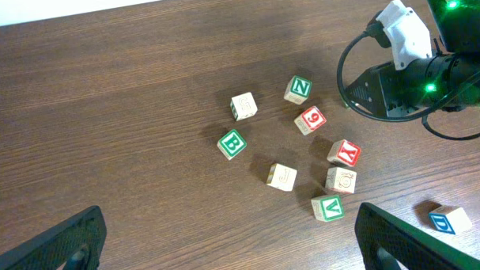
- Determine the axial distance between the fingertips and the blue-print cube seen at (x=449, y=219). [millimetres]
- Close to 200 millimetres.
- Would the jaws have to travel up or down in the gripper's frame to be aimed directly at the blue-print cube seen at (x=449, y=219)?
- It's down in the gripper's frame.
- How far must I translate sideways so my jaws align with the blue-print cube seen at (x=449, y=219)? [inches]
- Around 12.3 inches right.
